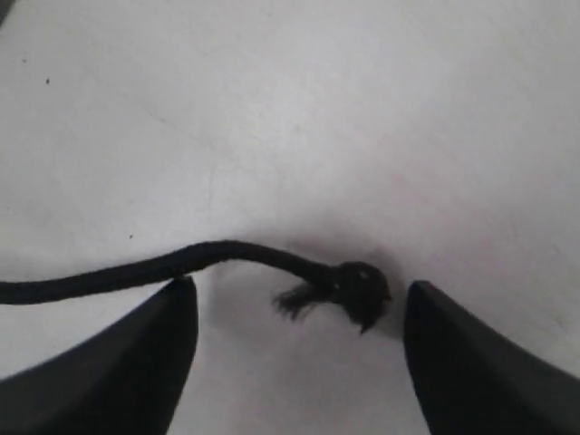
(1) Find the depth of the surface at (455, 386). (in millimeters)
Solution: 89 millimeters
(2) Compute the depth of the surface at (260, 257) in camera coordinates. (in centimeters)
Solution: 13.0 centimeters
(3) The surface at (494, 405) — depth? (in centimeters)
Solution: 7.2 centimeters
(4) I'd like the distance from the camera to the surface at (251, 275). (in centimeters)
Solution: 13.2 centimeters
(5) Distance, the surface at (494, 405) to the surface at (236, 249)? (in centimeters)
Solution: 7.8 centimeters
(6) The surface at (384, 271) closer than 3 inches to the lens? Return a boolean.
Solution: false
